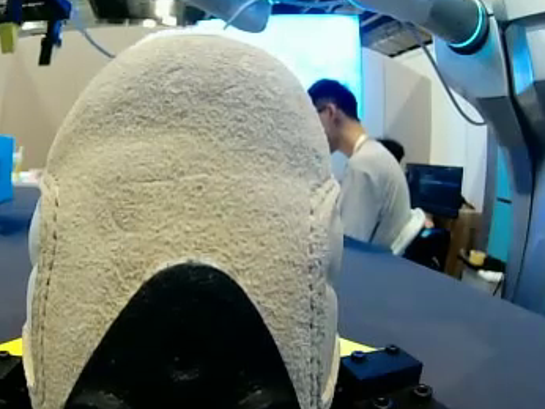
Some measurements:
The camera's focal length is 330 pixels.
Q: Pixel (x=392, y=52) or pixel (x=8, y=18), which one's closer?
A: pixel (x=8, y=18)
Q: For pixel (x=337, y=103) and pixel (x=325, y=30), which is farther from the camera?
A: pixel (x=325, y=30)
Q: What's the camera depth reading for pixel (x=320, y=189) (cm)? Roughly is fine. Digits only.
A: 7
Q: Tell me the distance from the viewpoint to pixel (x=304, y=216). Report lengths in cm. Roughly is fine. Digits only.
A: 7
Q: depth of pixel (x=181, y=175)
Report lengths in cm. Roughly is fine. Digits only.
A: 6
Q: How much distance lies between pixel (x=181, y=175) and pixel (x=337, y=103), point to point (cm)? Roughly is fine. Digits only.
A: 118
